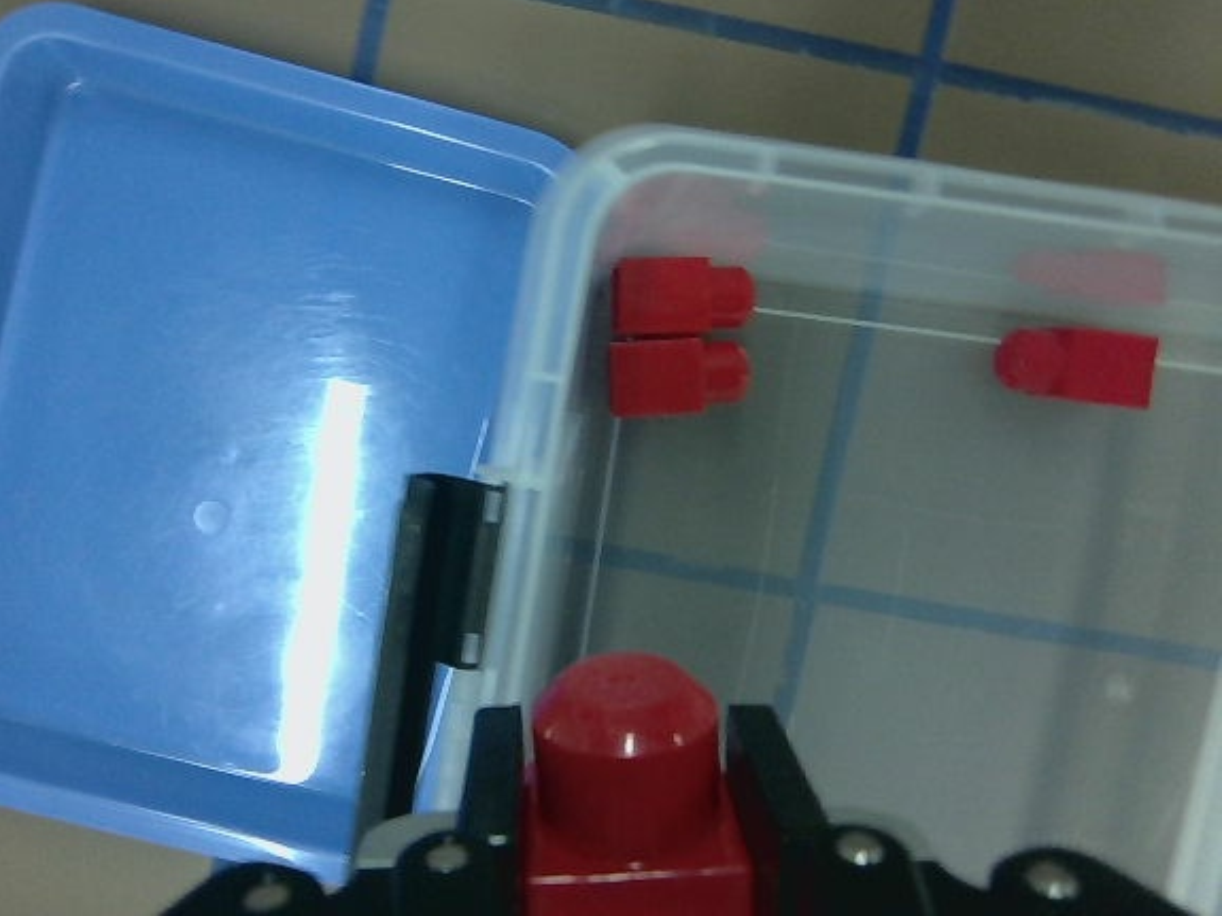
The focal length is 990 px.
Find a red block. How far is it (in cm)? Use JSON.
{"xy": [1082, 364], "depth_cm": 40.1}
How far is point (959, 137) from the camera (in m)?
0.429
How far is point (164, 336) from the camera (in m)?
0.428
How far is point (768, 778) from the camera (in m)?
0.123
